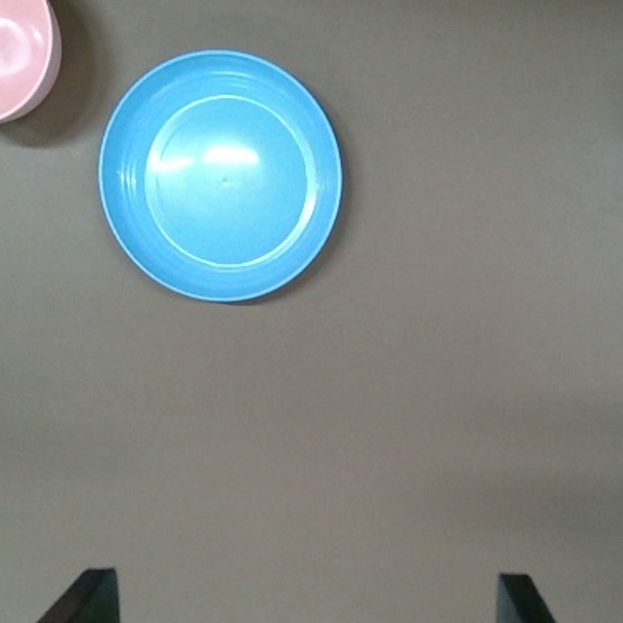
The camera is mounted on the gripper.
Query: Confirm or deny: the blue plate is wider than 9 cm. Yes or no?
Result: Yes.
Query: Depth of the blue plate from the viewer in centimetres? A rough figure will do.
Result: Around 53 cm.
